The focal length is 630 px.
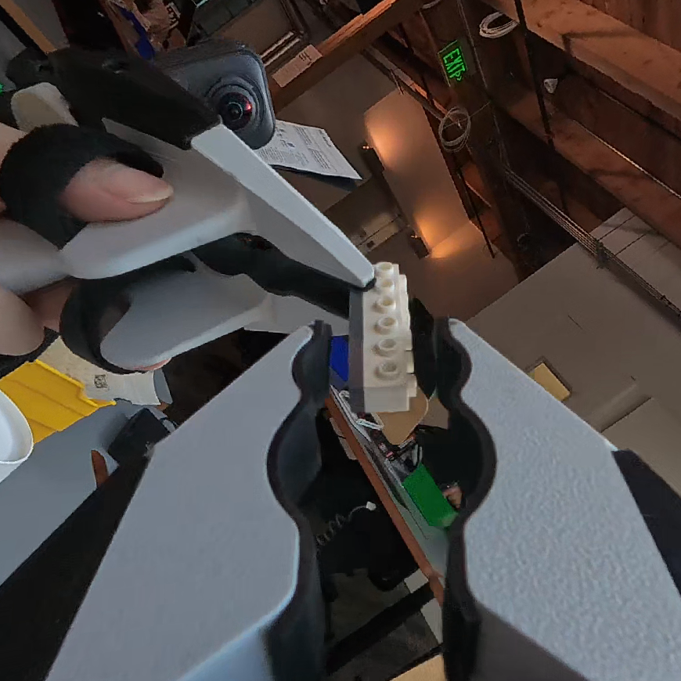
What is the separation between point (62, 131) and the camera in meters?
0.18

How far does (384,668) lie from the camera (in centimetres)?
317.5

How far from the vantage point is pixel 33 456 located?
1.910 ft

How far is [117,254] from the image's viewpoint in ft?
0.54

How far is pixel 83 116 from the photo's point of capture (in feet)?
0.69

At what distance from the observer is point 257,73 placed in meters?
0.28
